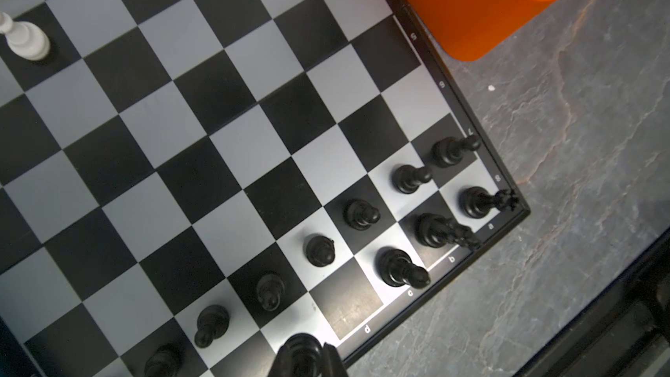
**Question:** With pixel x increasing to the right, is the image centre's x minus the black pawn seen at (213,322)'s x-coordinate negative or positive?
**Answer:** Positive

**Question:** Which side of the image, right or left, is nearer to the black pawn?
**Answer:** Left

